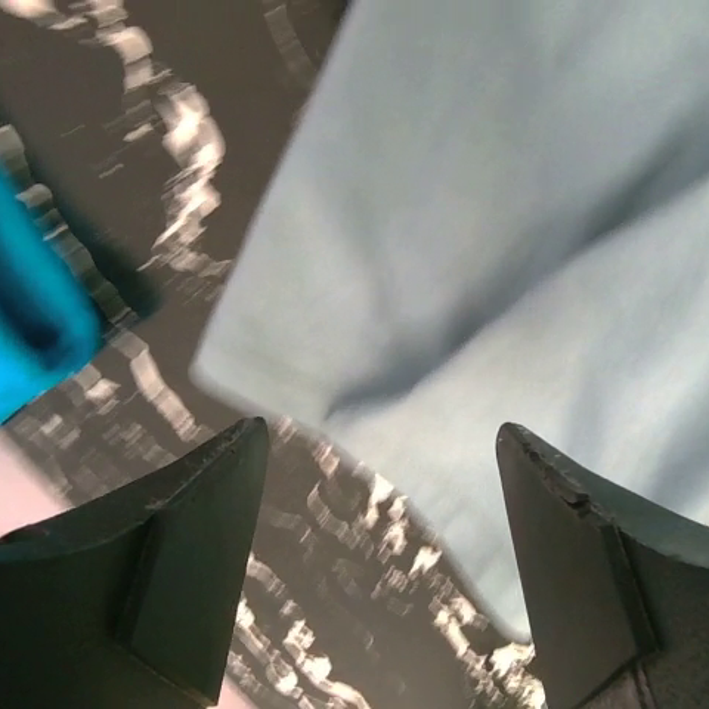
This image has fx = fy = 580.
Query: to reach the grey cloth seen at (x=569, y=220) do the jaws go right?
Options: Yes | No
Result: Yes
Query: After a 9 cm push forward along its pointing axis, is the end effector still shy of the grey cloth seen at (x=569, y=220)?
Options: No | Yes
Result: No
